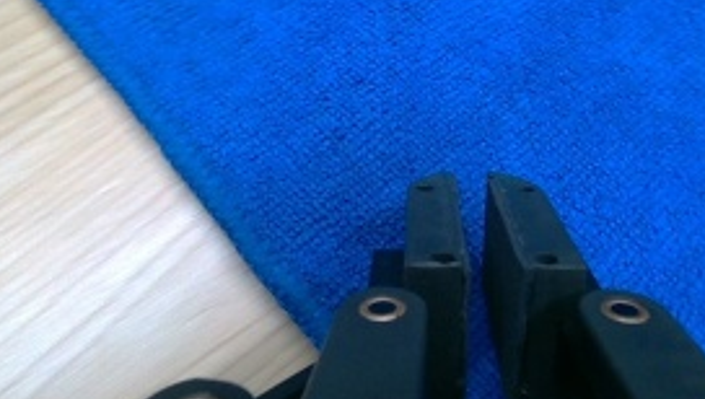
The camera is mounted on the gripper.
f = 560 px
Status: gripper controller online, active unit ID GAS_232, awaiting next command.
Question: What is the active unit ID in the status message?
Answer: The active unit ID is GAS_232.

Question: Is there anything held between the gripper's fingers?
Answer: No, there is nothing held between the gripper's fingers.

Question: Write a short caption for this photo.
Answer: A black two-fingered gripper over a bright blue cloth on a light wooden surface.

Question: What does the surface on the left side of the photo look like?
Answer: It is pale with a streaky, wood-like grain.

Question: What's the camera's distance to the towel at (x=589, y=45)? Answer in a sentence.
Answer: The towel at (x=589, y=45) sits about 164 mm away.

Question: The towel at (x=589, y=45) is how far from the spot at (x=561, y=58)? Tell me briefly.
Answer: Approximately 11 mm.

